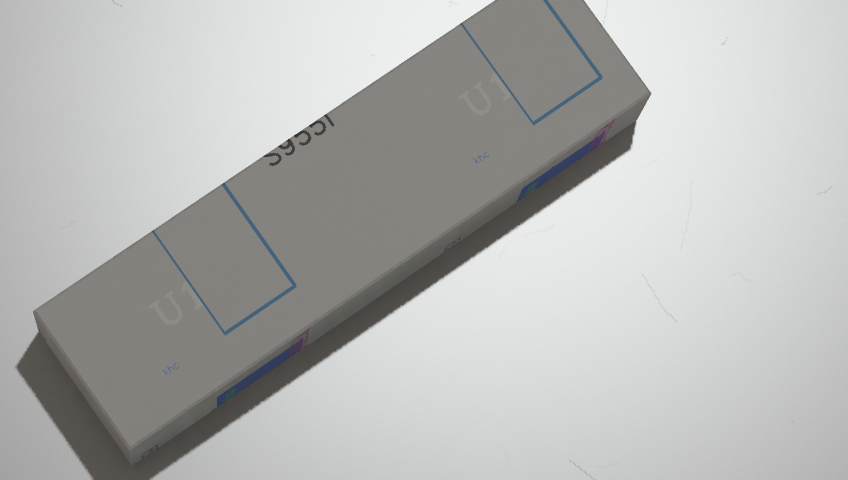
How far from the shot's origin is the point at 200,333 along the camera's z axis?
1.00 metres

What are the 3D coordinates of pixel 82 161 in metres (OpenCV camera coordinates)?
(-0.103, -0.024, 1.042)

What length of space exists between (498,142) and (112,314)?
0.12m

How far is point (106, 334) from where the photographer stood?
996mm

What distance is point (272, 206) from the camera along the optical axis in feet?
3.30

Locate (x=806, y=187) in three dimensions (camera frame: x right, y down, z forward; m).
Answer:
(0.117, -0.016, 1.054)

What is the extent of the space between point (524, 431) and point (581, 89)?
0.10 meters

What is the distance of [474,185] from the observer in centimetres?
101.1

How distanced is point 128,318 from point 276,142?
3.26 inches

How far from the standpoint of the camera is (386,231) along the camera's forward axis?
100.6 cm

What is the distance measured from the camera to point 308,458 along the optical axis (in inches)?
40.51

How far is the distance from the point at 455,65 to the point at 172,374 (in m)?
0.12

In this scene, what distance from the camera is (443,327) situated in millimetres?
1039

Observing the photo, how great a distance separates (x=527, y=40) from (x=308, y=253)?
0.299ft

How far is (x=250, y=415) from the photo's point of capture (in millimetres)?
1030

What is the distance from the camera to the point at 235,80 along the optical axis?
41.32 inches

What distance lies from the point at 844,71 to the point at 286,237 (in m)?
0.19

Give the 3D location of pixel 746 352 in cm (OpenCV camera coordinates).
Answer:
(9.7, 3.4, 104.3)
